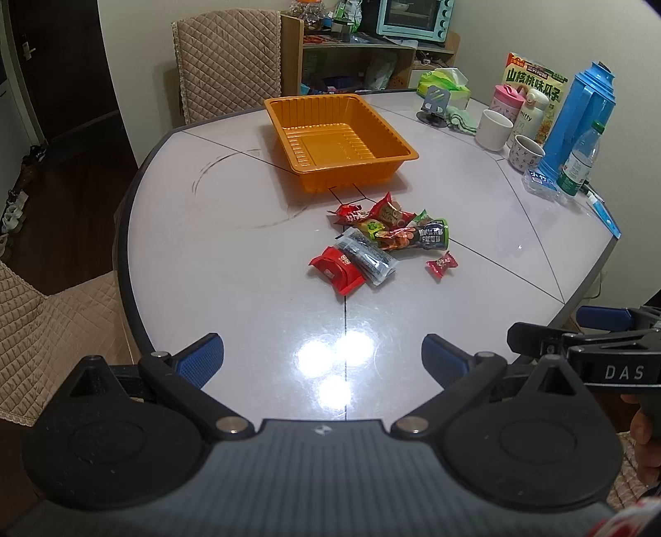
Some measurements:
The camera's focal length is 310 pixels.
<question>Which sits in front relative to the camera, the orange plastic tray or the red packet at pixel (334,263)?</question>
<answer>The red packet.</answer>
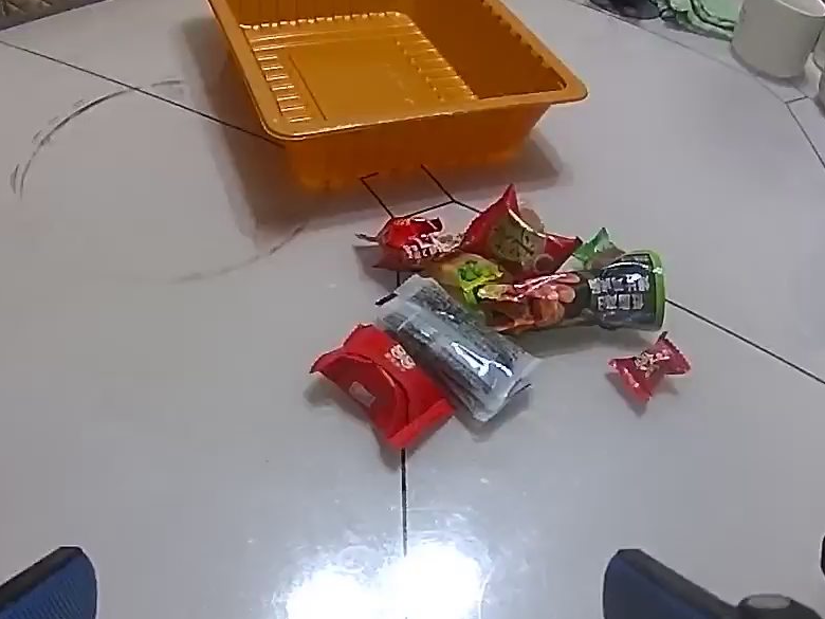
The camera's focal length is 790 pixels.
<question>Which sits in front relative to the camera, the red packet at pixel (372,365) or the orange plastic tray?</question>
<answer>The red packet.</answer>
